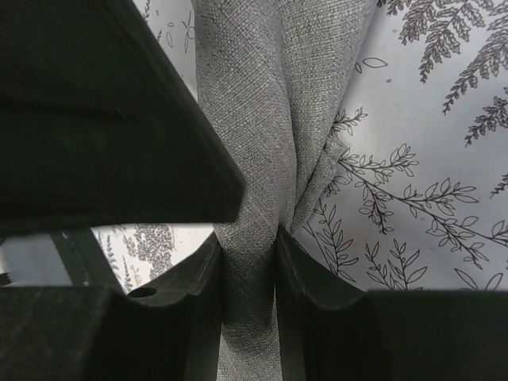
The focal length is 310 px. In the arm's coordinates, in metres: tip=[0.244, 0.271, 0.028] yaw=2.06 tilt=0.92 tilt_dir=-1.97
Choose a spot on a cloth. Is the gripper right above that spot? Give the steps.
Cloth: at (275, 59)
Where the gripper would land: (271, 226)
Gap right in the picture ~ 0.024 m
Gap up in the picture ~ 0.072 m
Picture right, in the arm's axes = (cos(yaw), sin(yaw)) = (cos(2.06), sin(2.06)) = (-0.470, 0.883)
Picture up, in the arm's axes = (-sin(yaw), cos(yaw)) = (-0.883, -0.470)
Move = gap right * picture right + gap up * picture up = 0.024 * (-0.470, 0.883) + 0.072 * (-0.883, -0.470) = (-0.075, -0.013) m
New position = tip + move = (0.244, 0.271) + (-0.075, -0.013) = (0.169, 0.258) m
Distance to move = sqrt((-0.075)**2 + (-0.013)**2) = 0.076 m
Lined up (within 0.02 m)? 0.076 >= 0.02, so no
